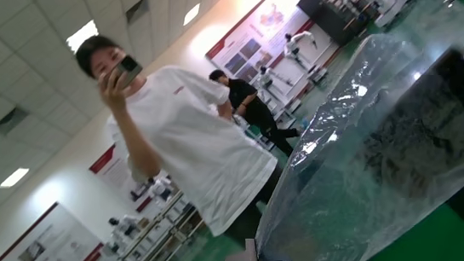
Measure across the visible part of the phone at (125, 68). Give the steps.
Real span ≈ 7.0 cm
Endpoints: (119, 62), (134, 77)
Span in pixels = √((134 − 119)² + (77 − 62)²) = 21 px
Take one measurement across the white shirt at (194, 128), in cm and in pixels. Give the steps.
Real span ≈ 66.4 cm
Endpoints: (156, 72), (247, 205)
Span in pixels = √((247 − 156)² + (205 − 72)²) = 161 px
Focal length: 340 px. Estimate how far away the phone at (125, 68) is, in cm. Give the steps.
Distance = focal length × real span / span in pixels = 340 × 7.0 / 21 = 113.3 cm
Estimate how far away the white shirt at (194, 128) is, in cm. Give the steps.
Distance = focal length × real span / span in pixels = 340 × 66.4 / 161 = 140.2 cm
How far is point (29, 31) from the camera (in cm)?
428.5
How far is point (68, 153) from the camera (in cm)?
808.4
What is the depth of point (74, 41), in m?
5.25
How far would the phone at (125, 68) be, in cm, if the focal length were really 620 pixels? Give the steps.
Distance = focal length × real span / span in pixels = 620 × 7.0 / 21 = 206.7 cm
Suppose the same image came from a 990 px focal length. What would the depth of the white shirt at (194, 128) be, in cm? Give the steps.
Distance = focal length × real span / span in pixels = 990 × 66.4 / 161 = 408.3 cm
